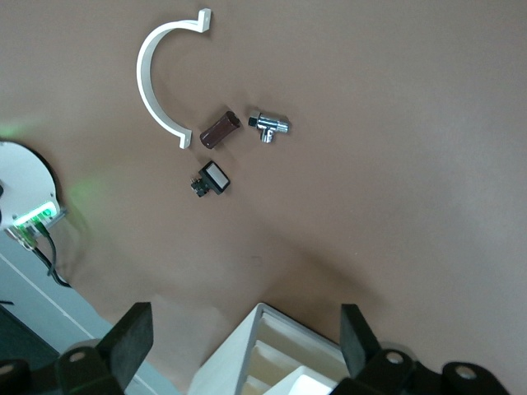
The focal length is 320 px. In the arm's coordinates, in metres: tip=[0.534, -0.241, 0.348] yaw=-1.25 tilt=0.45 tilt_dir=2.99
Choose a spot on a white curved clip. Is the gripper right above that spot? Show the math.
White curved clip: pixel (200, 25)
Spot straight below the gripper: (310, 133)
Offset right in the image: about -0.145 m
Offset up in the image: about 0.143 m
Image right, in the arm's axes = (cos(yaw), sin(yaw)) = (cos(-1.25), sin(-1.25)) = (0.315, -0.949)
Image up, in the arm's axes = (-sin(yaw), cos(yaw)) = (0.949, 0.315)
Move = offset right * image right + offset up * image up = -0.145 * (0.315, -0.949) + 0.143 * (0.949, 0.315) = (0.090, 0.183) m
New position = tip + move = (0.534, -0.241) + (0.090, 0.183) = (0.624, -0.058) m
Distance to move = sqrt(0.090^2 + 0.183^2) = 0.204 m
Lined up (within 0.02 m)? 0.204 >= 0.02, so no
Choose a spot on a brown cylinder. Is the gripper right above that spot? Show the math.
Brown cylinder: pixel (229, 123)
Spot straight below the gripper: (310, 133)
Offset right in the image: about -0.116 m
Offset up in the image: about 0.015 m
Image right, in the arm's axes = (cos(yaw), sin(yaw)) = (cos(-1.25), sin(-1.25)) = (0.315, -0.949)
Image up, in the arm's axes = (-sin(yaw), cos(yaw)) = (0.949, 0.315)
Move = offset right * image right + offset up * image up = -0.116 * (0.315, -0.949) + 0.015 * (0.949, 0.315) = (-0.022, 0.115) m
New position = tip + move = (0.534, -0.241) + (-0.022, 0.115) = (0.512, -0.126) m
Distance to move = sqrt((-0.022)^2 + 0.115^2) = 0.117 m
Lined up (within 0.02 m)? 0.117 >= 0.02, so no
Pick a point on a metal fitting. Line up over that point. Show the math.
Metal fitting: pixel (269, 125)
Spot straight below the gripper: (310, 133)
Offset right in the image: about -0.057 m
Offset up in the image: about 0.014 m
Image right, in the arm's axes = (cos(yaw), sin(yaw)) = (cos(-1.25), sin(-1.25)) = (0.315, -0.949)
Image up, in the arm's axes = (-sin(yaw), cos(yaw)) = (0.949, 0.315)
Move = offset right * image right + offset up * image up = -0.057 * (0.315, -0.949) + 0.014 * (0.949, 0.315) = (-0.005, 0.059) m
New position = tip + move = (0.534, -0.241) + (-0.005, 0.059) = (0.529, -0.182) m
Distance to move = sqrt((-0.005)^2 + 0.059^2) = 0.059 m
Lined up to begin with (within 0.02 m)? 0.059 >= 0.02, so no
